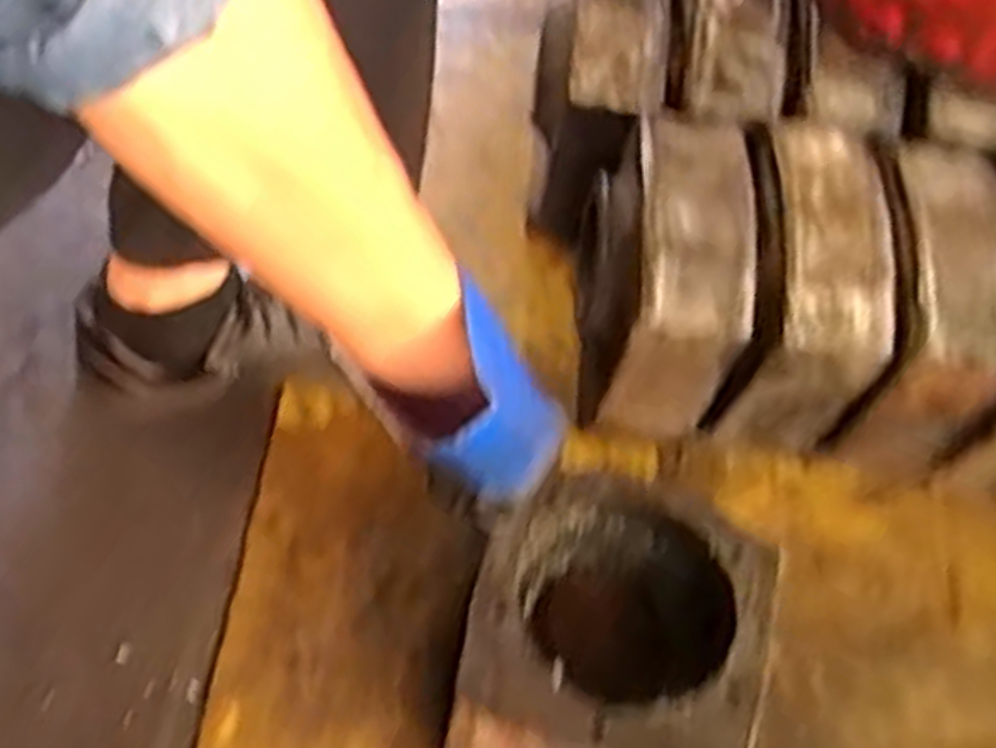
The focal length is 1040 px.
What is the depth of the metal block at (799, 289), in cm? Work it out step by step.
Edges: (840, 131), (787, 451)
True span: about 20.5 cm
Apparent span = sqrt((840 - 787)^2 + (451 - 131)^2) = 324 px
Depth = focal length * true span / apparent span = 1040 * 20.5 / 324 = 65.8 cm
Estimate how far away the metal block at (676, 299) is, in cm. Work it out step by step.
Edges: (676, 121), (658, 440)
True span: about 20.1 cm
Apparent span = sqrt((676 - 658)^2 + (440 - 121)^2) = 320 px
Depth = focal length * true span / apparent span = 1040 * 20.1 / 320 = 65.3 cm
